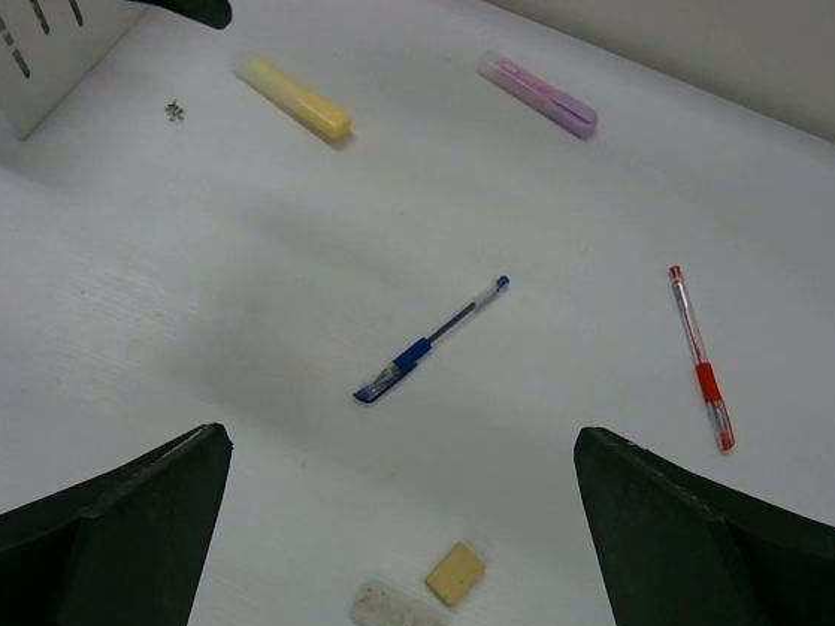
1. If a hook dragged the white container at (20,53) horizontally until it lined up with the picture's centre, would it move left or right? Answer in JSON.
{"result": "right"}
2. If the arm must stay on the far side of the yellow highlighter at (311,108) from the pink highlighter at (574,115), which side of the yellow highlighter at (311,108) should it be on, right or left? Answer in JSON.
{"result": "left"}
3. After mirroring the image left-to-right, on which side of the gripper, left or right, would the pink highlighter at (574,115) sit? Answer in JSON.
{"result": "left"}
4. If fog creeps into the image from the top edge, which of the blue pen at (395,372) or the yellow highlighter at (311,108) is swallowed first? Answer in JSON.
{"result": "the yellow highlighter"}
